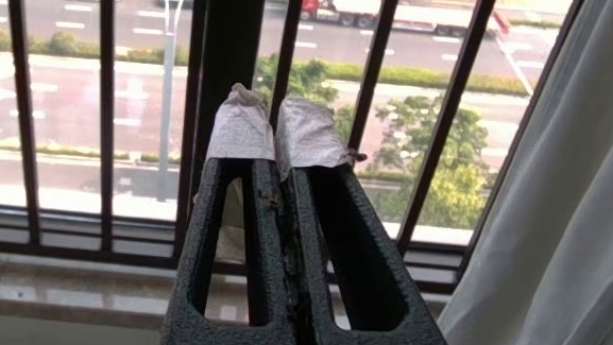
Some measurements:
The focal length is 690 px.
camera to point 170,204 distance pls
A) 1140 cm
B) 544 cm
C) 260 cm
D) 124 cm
D
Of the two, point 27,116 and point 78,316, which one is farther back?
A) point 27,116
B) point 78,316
B
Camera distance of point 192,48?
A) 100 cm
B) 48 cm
A
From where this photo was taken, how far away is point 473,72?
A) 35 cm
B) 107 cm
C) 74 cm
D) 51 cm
B
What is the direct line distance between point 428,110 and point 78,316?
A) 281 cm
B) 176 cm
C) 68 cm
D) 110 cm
C
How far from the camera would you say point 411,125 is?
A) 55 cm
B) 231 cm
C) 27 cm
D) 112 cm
D
